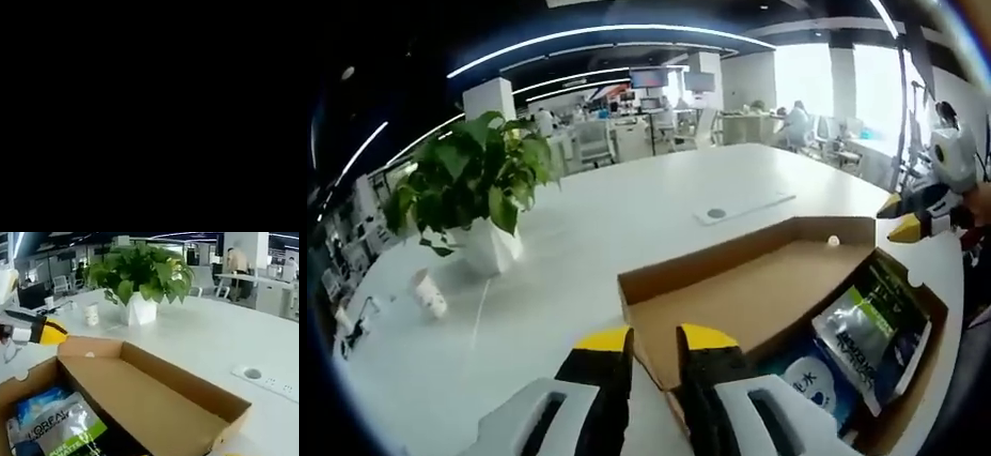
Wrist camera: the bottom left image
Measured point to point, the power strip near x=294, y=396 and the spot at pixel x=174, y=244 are 6.527 metres apart.
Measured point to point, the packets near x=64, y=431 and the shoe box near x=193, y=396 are 0.199 metres apart.
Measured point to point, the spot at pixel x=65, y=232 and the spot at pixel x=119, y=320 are 6.337 metres apart.
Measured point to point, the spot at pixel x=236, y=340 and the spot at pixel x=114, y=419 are 0.476 metres apart.
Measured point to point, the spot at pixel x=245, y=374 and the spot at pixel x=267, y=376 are 0.052 metres apart.
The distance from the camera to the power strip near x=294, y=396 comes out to 0.294 metres.
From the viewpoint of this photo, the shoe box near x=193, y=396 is 0.293 metres away.
